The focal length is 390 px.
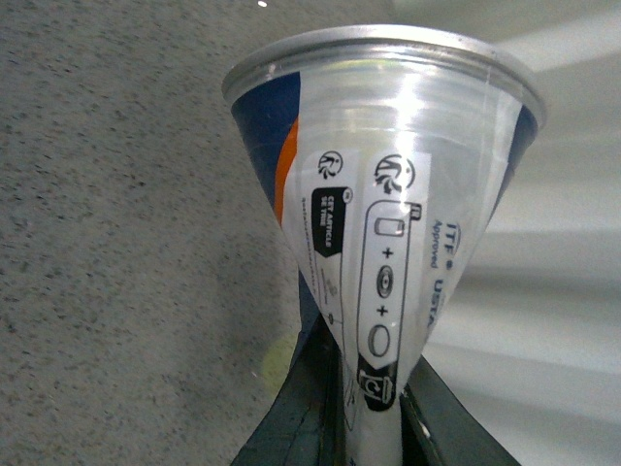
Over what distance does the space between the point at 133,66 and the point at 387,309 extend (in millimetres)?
210

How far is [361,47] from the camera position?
0.062m

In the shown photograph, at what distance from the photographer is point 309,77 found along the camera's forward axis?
0.066 meters

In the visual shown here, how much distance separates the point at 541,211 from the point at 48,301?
1.357ft

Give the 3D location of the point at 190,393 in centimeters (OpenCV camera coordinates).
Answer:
(-7.2, 9.4, 23.1)

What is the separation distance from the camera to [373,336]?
6.2cm

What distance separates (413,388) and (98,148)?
187 mm

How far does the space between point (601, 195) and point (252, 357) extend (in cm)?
34.6

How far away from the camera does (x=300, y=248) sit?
6.9 cm

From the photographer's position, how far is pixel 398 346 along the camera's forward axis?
6.2 centimetres

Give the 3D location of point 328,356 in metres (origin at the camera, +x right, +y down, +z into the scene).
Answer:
(0.004, 0.025, 0.080)

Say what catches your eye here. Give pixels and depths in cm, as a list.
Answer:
- tennis can (388, 194): 6.1 cm

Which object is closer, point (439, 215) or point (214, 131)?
point (439, 215)

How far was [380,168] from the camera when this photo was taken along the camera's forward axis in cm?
6.2

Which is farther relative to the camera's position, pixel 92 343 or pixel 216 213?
pixel 216 213

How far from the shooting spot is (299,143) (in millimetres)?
68

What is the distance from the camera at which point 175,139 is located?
227 mm

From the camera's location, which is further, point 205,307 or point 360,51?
point 205,307
